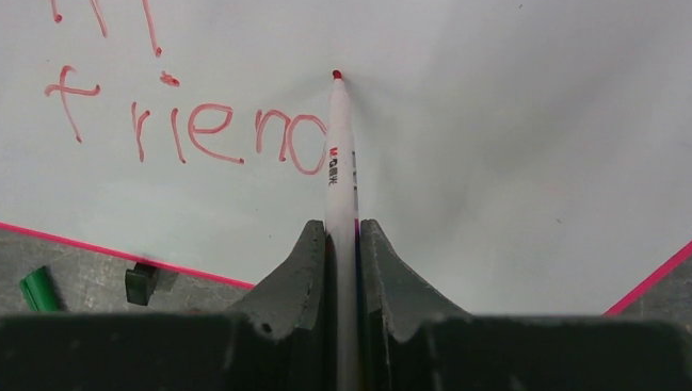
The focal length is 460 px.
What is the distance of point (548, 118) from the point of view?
18.2 cm

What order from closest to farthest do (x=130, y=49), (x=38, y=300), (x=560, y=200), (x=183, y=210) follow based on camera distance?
1. (x=130, y=49)
2. (x=560, y=200)
3. (x=183, y=210)
4. (x=38, y=300)

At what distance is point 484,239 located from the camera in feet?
0.77

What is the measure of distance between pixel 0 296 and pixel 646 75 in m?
0.39

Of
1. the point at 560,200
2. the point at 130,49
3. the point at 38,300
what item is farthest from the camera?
the point at 38,300

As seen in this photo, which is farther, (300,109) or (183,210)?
(183,210)

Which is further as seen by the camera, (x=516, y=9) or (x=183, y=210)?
(x=183, y=210)

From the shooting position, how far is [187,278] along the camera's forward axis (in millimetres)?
321

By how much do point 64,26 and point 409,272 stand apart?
0.574ft

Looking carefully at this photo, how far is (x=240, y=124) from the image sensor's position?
206mm

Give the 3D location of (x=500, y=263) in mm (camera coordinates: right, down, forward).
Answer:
(82, 36, 245)

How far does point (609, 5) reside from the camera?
149mm

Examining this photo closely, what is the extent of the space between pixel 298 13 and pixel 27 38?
0.12m

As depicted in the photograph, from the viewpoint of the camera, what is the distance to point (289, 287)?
0.09 metres

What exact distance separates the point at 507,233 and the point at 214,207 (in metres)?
0.15

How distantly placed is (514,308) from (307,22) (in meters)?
0.20

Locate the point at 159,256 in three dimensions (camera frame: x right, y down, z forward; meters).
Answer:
(-0.117, 0.038, 0.290)

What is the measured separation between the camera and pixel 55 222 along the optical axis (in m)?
0.28

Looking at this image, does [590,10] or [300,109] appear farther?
[300,109]

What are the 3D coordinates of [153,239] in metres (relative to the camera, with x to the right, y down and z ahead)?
(-0.116, 0.026, 0.279)

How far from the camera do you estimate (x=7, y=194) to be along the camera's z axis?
0.27 metres

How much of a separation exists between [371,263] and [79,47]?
0.543 ft

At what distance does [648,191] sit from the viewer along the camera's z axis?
0.20 m
